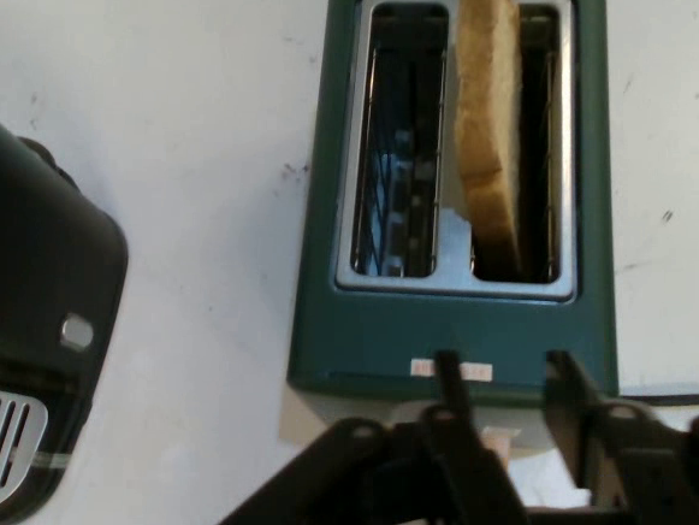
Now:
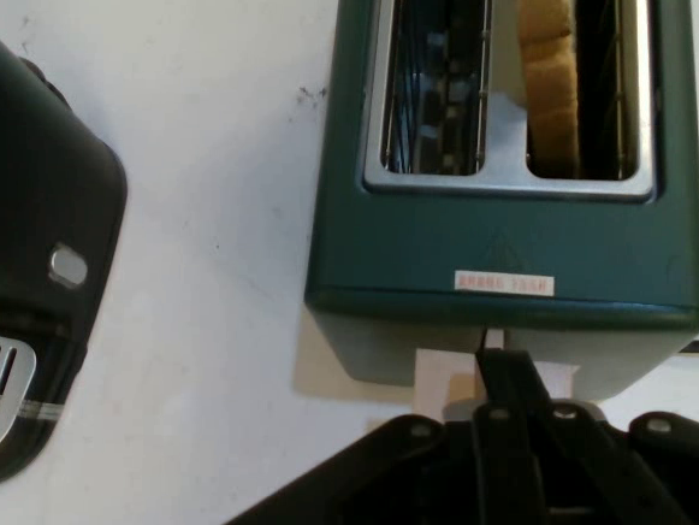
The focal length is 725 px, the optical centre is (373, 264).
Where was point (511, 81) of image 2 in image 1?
[459, 197]
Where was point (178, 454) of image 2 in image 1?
[175, 499]
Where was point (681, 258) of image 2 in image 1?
[594, 350]
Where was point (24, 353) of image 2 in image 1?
[37, 409]
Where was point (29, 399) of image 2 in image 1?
[41, 450]
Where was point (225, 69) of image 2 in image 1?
[218, 145]
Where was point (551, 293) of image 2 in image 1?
[489, 378]
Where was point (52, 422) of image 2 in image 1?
[61, 470]
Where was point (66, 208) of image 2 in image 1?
[76, 281]
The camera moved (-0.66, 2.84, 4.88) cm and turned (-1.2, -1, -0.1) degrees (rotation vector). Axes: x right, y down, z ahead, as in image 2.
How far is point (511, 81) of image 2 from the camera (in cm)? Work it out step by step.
Match in image 1: (459, 197)
Lens distortion: small
Without the rotation = (459, 197) rotated by (1.2, 1, 0.1) degrees = (472, 182)
Parallax in y = 182 - 81 = 101 px
Pixels from centre = 182 - 264 = -82 px
Depth = (focal length * move down - pixels from centre * move ahead) / parallax = (725 * 2.84 - (-82) * 4.88) / 101 = (2059 - (-400.16)) / 101 = 2459.16 / 101 = 24.3 cm
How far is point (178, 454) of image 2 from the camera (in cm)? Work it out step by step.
Match in image 1: (175, 499)
Lens distortion: small
Without the rotation = (175, 499) rotated by (1.2, 1, 0.1) degrees = (189, 481)
Parallax in y = 481 - 454 = 27 px
Pixels from centre = 481 - 264 = 217 px
Depth = (focal length * move down - pixels from centre * move ahead) / parallax = (725 * 2.84 - 217 * 4.88) / 27 = (2059 - 1058.96) / 27 = 1000.04 / 27 = 37.0 cm
